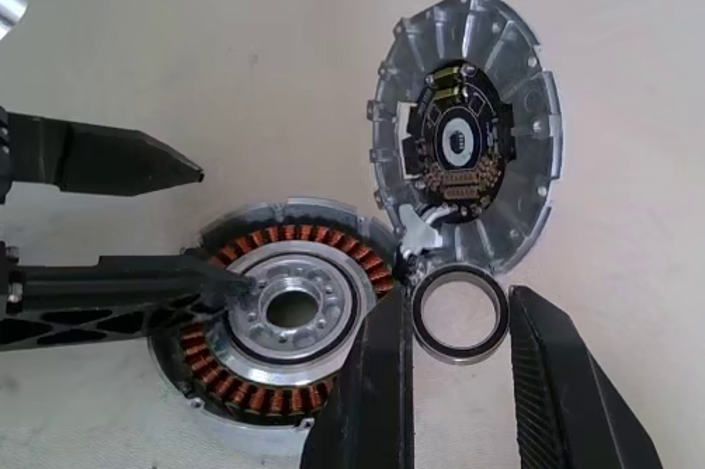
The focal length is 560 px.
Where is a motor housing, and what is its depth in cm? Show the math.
Pixel: (280, 318)
Opposite edges: (207, 417), (330, 201)
Apparent span = √((330 − 207)² + (417 − 201)²) = 249 px
True span ≈ 8.6 cm
Distance from the camera = focal length × true span ÷ apparent span = 560 × 8.6 ÷ 249 = 19.3 cm
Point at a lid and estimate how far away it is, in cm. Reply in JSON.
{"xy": [469, 150], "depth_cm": 14.7}
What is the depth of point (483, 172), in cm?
14.4
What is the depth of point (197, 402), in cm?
16.5
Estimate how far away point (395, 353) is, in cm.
8.0
